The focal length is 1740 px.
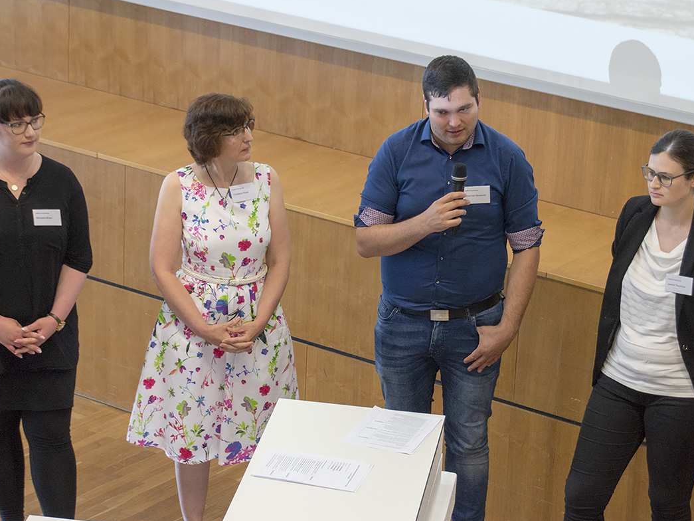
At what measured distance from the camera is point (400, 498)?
12.3 feet

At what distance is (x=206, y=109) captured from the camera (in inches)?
210

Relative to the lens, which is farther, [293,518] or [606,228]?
[606,228]

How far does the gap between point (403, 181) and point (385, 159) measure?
3.5 inches

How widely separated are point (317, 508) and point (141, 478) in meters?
3.71

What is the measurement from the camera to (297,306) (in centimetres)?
743

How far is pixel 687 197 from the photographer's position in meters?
5.06

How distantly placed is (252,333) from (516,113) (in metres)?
2.22

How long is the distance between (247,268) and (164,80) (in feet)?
11.9

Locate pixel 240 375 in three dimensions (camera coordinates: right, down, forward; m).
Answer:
(-0.35, 0.38, 5.76)

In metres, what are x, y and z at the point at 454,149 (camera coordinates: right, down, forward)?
(0.33, -0.34, 5.26)

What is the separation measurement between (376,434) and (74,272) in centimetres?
169

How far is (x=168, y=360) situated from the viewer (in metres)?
5.77

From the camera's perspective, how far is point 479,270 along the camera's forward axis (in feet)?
17.6

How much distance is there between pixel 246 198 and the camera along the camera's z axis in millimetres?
5614

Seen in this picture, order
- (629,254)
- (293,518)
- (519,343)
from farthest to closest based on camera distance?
(519,343) > (629,254) > (293,518)

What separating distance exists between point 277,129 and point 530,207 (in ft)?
11.6

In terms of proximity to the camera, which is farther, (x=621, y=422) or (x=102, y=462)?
(x=102, y=462)

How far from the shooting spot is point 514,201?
529cm

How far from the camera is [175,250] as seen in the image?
564cm

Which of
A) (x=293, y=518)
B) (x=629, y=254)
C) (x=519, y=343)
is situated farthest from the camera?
(x=519, y=343)

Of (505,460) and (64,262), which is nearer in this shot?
(64,262)

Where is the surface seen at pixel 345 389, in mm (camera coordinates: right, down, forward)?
(-6, 549, 7420)
